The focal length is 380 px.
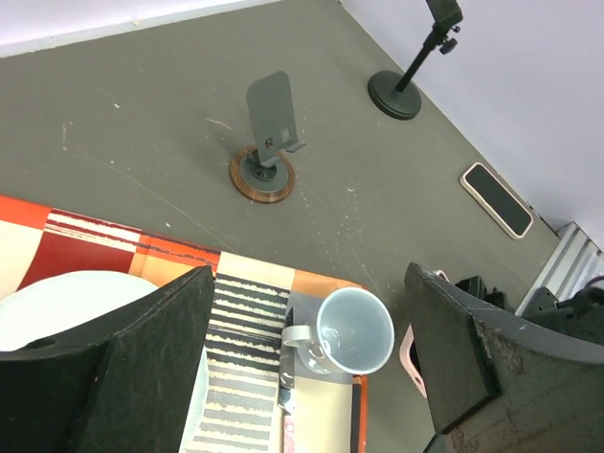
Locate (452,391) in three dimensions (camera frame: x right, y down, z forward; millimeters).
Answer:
(40, 44, 99)

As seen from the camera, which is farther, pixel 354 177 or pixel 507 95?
pixel 507 95

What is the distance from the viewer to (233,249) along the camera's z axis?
46.7 centimetres

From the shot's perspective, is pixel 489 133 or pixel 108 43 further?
pixel 489 133

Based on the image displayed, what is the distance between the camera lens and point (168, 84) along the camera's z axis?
545 millimetres

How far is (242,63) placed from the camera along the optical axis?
2.023 ft

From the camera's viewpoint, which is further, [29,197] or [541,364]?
[29,197]

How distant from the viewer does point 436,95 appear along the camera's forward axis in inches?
32.06

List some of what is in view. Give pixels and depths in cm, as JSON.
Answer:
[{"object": "pale mug", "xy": [353, 331], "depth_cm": 42.2}, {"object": "white plate", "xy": [76, 303], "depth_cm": 35.3}, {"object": "phone stand", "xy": [269, 140], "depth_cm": 46.2}, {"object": "orange striped cloth", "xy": [238, 284], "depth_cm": 44.0}, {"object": "bare grey worktop", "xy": [139, 122], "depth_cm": 50.0}, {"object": "pale-cased phone", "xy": [494, 199], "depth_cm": 67.9}]

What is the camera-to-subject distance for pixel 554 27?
0.617m

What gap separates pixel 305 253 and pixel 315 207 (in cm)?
7.6

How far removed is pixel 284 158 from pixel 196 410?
0.349m

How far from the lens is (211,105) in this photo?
0.554m

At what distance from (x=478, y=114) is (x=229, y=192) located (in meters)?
0.573

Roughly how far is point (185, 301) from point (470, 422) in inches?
3.34

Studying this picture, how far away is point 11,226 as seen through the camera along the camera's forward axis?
0.382 metres

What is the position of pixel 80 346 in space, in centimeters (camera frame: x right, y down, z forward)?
(-4.2, 2.3, 7.1)

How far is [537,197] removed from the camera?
30.48 inches
